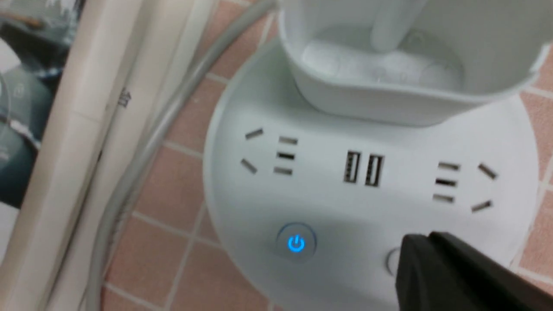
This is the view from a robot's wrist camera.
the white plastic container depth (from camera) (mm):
155
